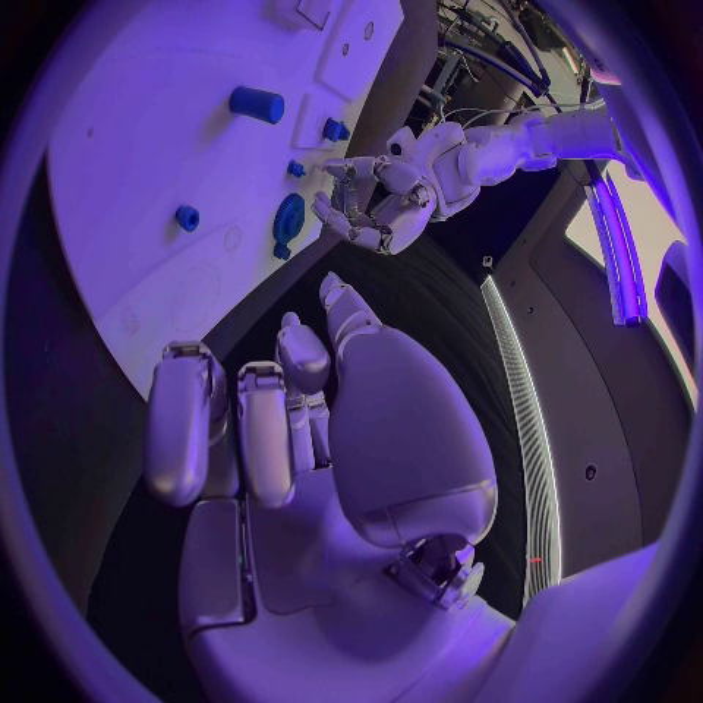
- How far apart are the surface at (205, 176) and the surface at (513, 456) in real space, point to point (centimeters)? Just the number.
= 173.8
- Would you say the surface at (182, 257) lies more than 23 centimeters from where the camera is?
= no
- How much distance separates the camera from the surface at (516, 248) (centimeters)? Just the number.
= 196.4
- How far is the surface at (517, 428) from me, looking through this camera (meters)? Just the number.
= 1.202
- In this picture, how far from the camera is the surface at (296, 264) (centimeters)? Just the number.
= 40.1
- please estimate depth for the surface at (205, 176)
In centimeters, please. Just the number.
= 10.5
